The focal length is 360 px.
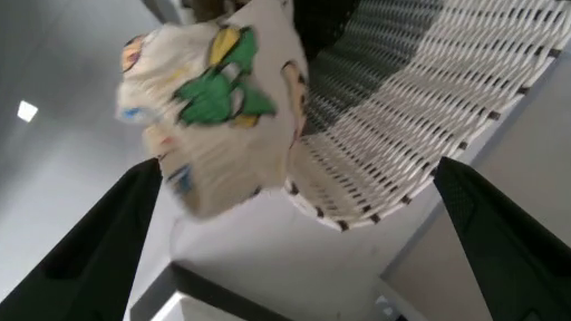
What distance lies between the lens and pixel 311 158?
38.4 cm

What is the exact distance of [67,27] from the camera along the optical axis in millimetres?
536

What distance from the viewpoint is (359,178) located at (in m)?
0.355

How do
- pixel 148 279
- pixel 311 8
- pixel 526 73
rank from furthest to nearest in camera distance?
1. pixel 148 279
2. pixel 311 8
3. pixel 526 73

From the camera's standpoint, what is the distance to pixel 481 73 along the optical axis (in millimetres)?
349

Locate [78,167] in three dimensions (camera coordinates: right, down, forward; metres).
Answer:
(-0.366, 0.013, 0.618)

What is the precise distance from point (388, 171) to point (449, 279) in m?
0.756

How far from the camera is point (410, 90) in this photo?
399 millimetres

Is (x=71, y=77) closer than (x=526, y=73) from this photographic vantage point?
No

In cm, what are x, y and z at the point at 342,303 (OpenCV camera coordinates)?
(16.9, 42.6, 106.1)

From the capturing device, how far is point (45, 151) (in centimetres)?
58.8

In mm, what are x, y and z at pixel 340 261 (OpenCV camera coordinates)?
(150, 278, 990)

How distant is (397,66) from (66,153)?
54.4 cm

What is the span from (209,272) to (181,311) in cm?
17.2

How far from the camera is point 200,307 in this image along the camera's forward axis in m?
0.698

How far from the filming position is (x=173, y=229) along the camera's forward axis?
0.742 metres

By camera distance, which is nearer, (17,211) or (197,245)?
(17,211)

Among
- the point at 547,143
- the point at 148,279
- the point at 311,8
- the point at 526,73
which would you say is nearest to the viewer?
the point at 526,73

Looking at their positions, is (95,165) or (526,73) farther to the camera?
(95,165)

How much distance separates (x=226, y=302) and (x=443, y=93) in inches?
26.05

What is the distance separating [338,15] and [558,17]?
290mm

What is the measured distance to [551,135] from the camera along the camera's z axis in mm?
942

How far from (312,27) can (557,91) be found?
2.604ft
